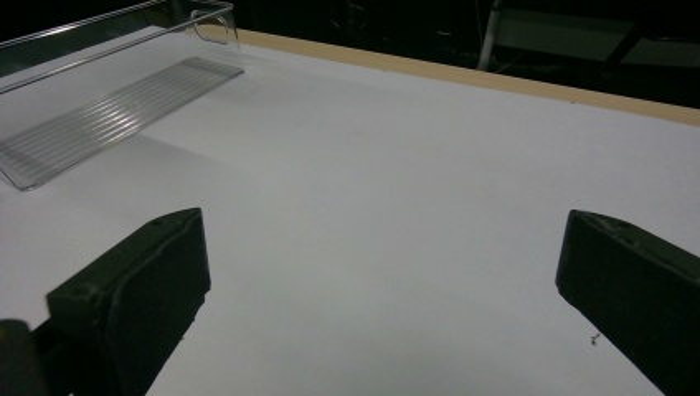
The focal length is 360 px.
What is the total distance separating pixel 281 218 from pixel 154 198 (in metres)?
0.100

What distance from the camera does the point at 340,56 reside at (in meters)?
0.500

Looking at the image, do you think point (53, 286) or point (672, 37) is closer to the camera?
point (53, 286)

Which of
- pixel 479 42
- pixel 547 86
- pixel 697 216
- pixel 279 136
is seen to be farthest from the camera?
pixel 479 42

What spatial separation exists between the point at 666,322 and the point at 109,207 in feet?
0.991

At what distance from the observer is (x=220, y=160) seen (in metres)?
0.297

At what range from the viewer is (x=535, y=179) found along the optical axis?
26.8cm

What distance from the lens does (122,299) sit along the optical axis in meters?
0.057

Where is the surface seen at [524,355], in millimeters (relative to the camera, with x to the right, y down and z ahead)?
(85, 77, 173)

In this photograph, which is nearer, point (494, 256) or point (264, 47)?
point (494, 256)

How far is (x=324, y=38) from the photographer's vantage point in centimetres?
170.9

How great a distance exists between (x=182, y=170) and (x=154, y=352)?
0.813 ft

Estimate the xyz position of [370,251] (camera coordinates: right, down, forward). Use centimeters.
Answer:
(1.3, 3.3, 22.2)

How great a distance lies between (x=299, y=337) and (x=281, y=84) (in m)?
0.294

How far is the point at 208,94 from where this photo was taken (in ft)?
1.259

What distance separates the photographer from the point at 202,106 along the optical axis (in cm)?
36.6

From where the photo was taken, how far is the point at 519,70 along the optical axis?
5.705ft

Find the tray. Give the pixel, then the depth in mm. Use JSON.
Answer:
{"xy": [108, 116], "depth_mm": 355}
